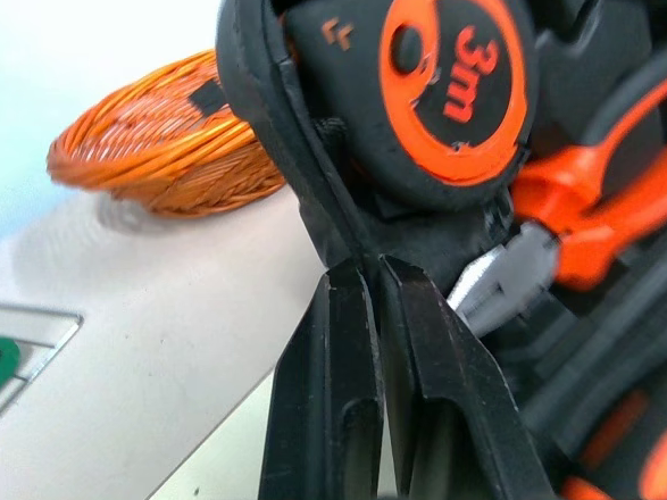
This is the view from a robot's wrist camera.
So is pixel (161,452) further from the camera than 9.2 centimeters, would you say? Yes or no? Yes
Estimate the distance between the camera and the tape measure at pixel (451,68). Around 9.5 centimeters
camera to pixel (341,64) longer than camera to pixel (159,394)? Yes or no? No
